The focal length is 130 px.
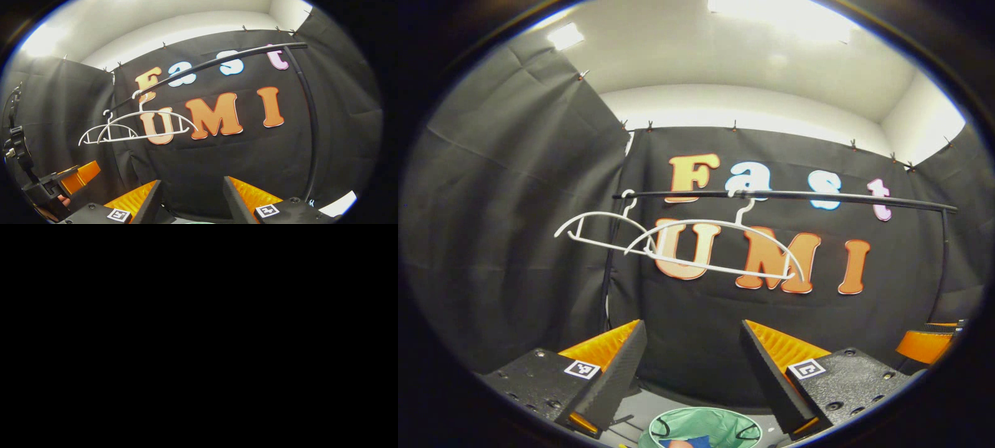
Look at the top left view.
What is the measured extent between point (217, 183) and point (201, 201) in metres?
0.171

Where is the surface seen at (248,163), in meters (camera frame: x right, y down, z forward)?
(0.228, 0.251, 0.509)

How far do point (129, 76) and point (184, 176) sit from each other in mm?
725

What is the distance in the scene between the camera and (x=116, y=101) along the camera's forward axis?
666 mm

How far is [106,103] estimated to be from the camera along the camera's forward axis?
0.637 meters

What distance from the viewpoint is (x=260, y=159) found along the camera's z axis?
0.497m

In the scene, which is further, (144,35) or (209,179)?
(144,35)

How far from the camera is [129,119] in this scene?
663 millimetres

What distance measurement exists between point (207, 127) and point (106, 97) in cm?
63.6

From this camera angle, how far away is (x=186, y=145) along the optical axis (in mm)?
587

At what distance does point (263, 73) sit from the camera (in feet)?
1.734

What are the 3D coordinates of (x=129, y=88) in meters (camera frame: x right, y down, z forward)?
(-0.401, -0.166, 0.672)

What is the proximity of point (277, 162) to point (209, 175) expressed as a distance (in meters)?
0.334

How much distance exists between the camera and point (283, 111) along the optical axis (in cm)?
49.8

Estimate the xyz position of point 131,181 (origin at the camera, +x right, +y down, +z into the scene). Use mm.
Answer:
(-387, 444, 568)

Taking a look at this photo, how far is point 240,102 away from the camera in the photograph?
545mm

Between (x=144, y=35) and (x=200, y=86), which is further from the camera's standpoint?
(x=144, y=35)

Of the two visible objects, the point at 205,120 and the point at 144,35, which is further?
the point at 144,35

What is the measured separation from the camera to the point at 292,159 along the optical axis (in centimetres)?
46.4

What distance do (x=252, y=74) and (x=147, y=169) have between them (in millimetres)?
771

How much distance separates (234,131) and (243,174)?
23.7 cm
